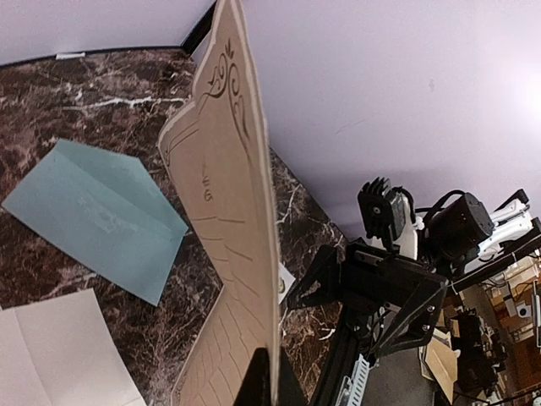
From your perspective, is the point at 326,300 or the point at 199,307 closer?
the point at 326,300

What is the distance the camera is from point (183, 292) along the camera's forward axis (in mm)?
347

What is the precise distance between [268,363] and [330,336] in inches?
18.33

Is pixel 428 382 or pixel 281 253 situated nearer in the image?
pixel 281 253

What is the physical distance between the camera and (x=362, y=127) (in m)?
0.653

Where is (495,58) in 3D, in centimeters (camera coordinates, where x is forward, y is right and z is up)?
(44.2, 51.6, 32.2)

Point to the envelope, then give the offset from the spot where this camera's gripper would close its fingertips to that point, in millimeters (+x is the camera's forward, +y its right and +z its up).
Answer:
(93, 216), offset (217, -207, 40)

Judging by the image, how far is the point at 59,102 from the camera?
1.128ft

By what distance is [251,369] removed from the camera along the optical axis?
7.6 centimetres

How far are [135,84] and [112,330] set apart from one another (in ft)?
1.413

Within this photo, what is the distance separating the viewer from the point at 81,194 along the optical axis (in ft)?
1.019

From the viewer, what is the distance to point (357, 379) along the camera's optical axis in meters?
0.464

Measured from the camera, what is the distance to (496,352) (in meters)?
2.479

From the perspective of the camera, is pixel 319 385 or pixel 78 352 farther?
pixel 319 385

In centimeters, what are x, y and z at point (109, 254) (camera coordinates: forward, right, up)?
(30.1, -17.9, -5.8)

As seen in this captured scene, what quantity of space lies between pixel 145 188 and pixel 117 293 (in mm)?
138

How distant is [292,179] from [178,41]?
487 mm

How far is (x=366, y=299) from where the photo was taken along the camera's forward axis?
28.1 centimetres
